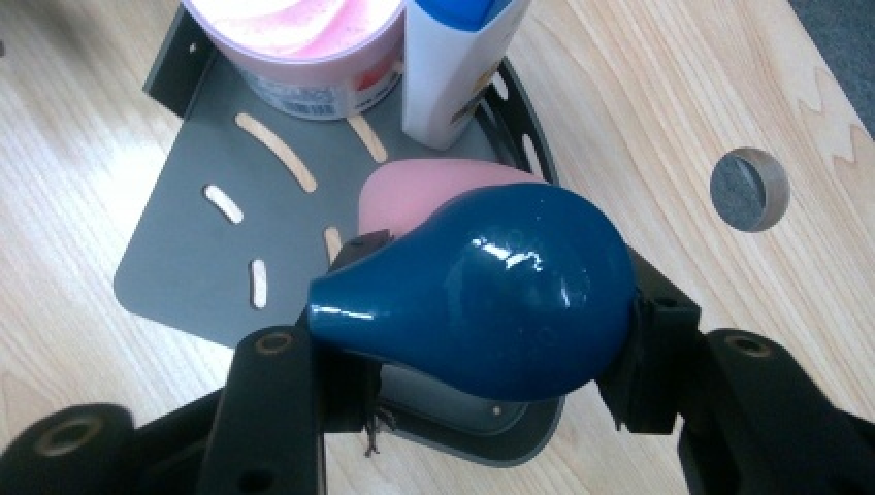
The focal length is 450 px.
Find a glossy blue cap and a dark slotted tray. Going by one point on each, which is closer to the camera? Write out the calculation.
Glossy blue cap: pixel (488, 304), depth: about 7.5 cm
Dark slotted tray: pixel (184, 283), depth: about 22.6 cm
Compare the depths: 7.5 < 22.6
Answer: glossy blue cap
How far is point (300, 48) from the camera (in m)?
0.17
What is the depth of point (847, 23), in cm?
91.4
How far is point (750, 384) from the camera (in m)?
0.06
